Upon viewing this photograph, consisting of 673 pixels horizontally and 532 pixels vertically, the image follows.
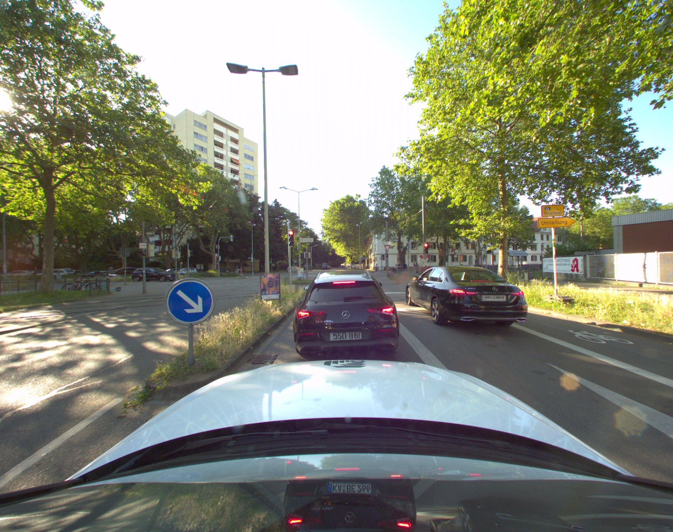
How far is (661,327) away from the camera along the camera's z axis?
5.28 meters

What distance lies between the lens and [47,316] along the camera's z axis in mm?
8865

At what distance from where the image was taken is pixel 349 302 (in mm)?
3776

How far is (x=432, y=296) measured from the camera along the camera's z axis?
6586 mm

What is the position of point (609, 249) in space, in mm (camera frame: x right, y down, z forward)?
(25231, -1424, 23665)

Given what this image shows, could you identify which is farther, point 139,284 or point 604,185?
point 139,284

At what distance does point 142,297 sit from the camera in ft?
47.3

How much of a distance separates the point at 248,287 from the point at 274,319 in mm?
14208

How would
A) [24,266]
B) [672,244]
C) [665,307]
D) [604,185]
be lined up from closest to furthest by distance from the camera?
[665,307] < [604,185] < [672,244] < [24,266]

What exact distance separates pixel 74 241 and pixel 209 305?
5379cm

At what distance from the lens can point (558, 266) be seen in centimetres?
2076

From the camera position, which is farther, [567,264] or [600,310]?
[567,264]

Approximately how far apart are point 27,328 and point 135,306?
363 centimetres

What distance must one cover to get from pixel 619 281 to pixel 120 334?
2314 cm

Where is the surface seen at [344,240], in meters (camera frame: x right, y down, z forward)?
(1.01, -6.51, 70.28)

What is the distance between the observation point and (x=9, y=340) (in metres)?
5.91

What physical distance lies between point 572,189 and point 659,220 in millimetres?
9853

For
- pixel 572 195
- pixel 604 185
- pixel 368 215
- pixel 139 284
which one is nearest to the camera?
pixel 604 185

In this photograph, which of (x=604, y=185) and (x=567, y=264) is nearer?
(x=604, y=185)

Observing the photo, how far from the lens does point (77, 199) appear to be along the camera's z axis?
1597 centimetres

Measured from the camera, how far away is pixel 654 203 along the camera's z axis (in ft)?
254

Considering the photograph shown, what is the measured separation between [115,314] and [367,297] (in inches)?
396

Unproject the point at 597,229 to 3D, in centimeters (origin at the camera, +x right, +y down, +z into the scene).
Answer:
(6048, -810, 5949)
